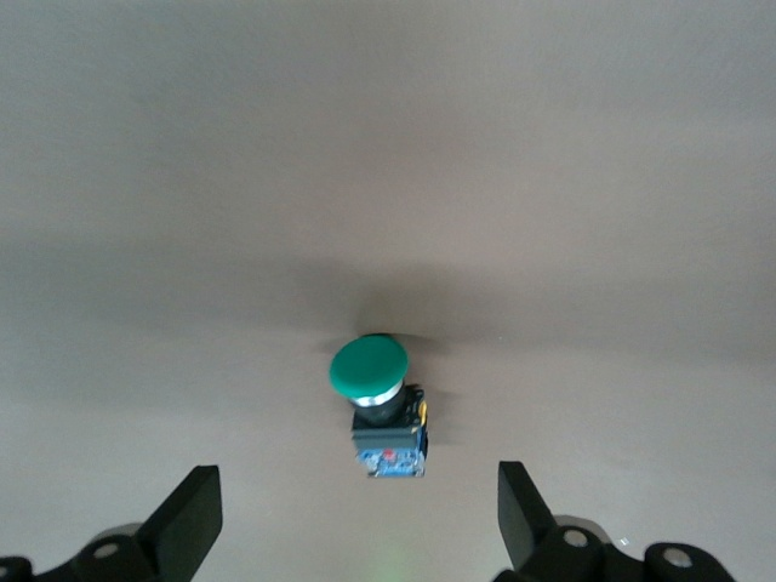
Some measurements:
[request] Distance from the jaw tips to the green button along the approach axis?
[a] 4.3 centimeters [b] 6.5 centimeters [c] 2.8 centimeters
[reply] [b]
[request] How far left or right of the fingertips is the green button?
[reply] right by 0.1 centimeters
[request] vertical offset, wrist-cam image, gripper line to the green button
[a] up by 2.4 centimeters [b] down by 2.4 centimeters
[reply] [a]
